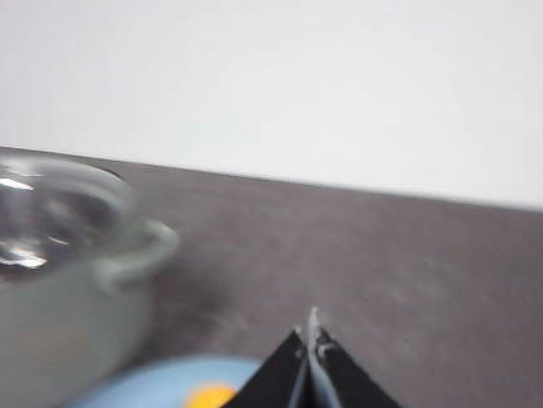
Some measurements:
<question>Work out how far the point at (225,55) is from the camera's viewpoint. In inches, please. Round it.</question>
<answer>32</answer>
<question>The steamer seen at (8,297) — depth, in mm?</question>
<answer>350</answer>
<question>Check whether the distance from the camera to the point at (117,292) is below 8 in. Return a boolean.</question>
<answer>false</answer>
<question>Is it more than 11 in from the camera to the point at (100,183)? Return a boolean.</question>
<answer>true</answer>
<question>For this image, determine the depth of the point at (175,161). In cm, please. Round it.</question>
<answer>92</answer>
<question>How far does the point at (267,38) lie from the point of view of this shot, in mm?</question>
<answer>783</answer>
